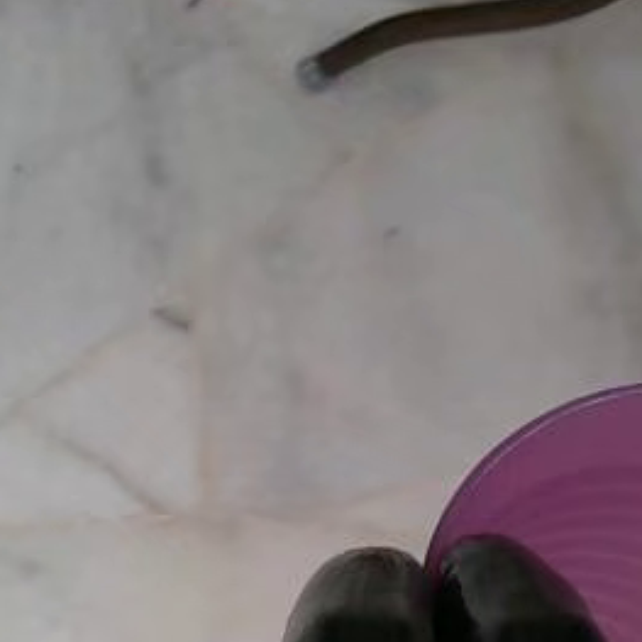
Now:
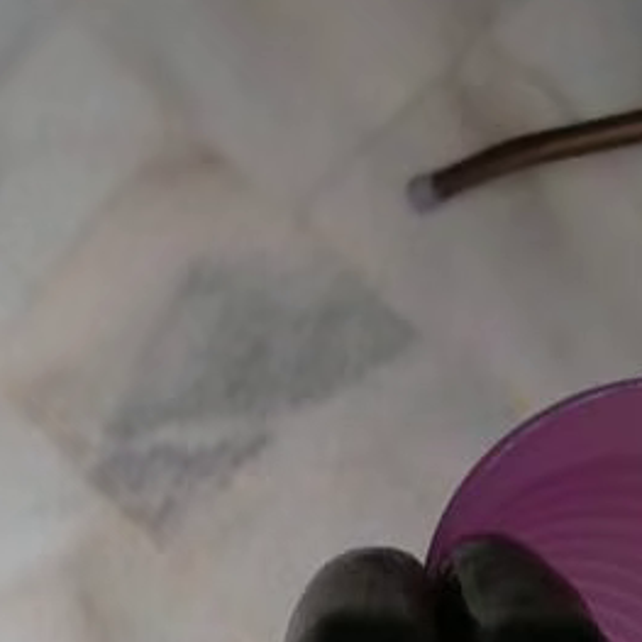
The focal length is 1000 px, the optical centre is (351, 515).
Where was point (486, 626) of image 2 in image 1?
on the gripper
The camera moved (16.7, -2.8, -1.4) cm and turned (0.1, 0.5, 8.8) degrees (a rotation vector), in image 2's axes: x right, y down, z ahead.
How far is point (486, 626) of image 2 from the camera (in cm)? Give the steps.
Same point in image 1: it moves with the camera, so can't triangulate
Estimated depth: about 7.5 cm
